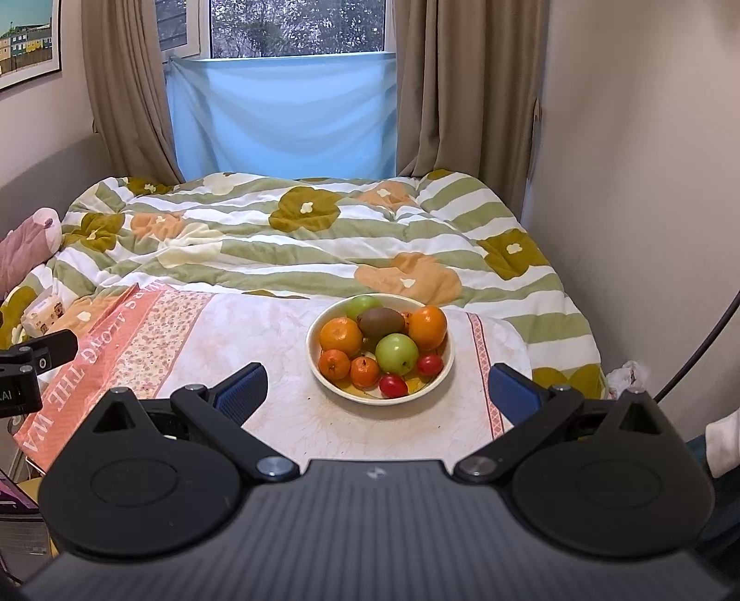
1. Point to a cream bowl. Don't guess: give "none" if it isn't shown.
<377, 399>
